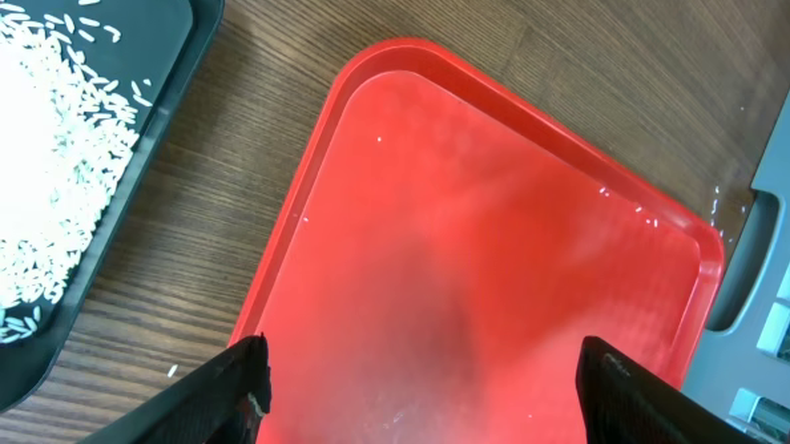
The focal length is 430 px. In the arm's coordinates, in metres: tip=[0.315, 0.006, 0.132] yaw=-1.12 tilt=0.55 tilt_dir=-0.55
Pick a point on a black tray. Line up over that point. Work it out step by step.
Black tray: at (28, 358)
Going straight down, the gripper lands at: (295, 230)
Gap right in the image ~ -0.104 m
Gap up in the image ~ -0.038 m
Image right, in the arm's axes = (cos(yaw), sin(yaw)) = (cos(-1.12), sin(-1.12)) = (0.436, -0.900)
Image up, in the arm's axes = (-sin(yaw), cos(yaw)) = (0.900, 0.436)
Move = gap right * image right + gap up * image up = -0.104 * (0.436, -0.900) + (-0.038) * (0.900, 0.436) = (-0.080, 0.077) m
Target = tip + move = (0.315, 0.006) + (-0.080, 0.077) = (0.235, 0.083) m
Distance to move = sqrt((-0.080)**2 + 0.077**2) = 0.111 m
Lined up to begin with (within 0.02 m)? 0.111 >= 0.02, so no
